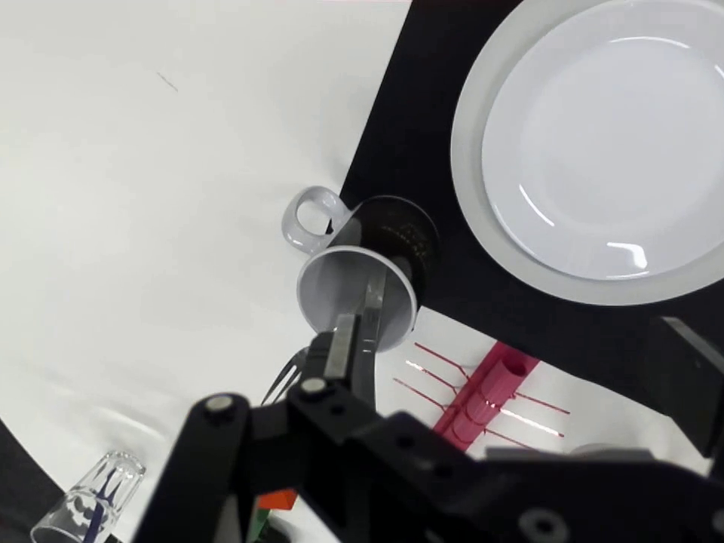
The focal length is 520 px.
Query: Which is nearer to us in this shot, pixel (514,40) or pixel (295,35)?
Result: pixel (514,40)
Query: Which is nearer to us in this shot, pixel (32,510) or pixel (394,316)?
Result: pixel (394,316)
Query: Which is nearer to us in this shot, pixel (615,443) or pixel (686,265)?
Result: pixel (686,265)
